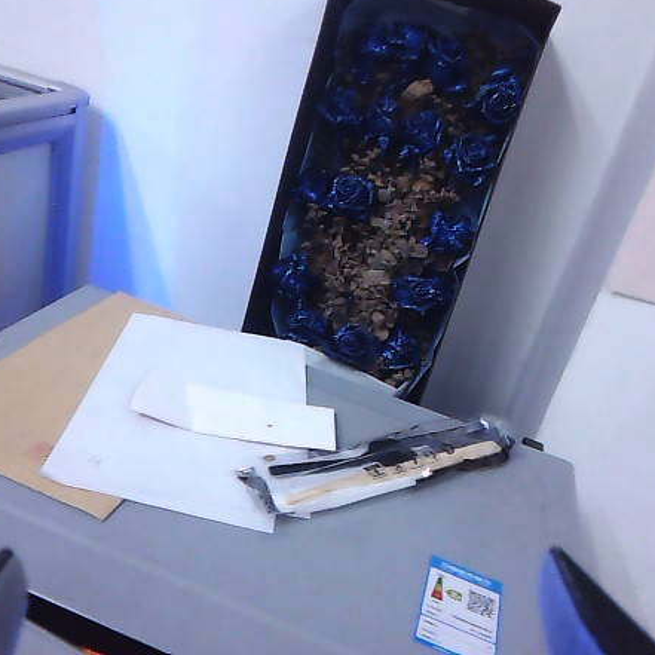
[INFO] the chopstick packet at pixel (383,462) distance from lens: 47 cm.
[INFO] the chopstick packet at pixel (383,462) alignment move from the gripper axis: Right: 3 cm; down: 26 cm.
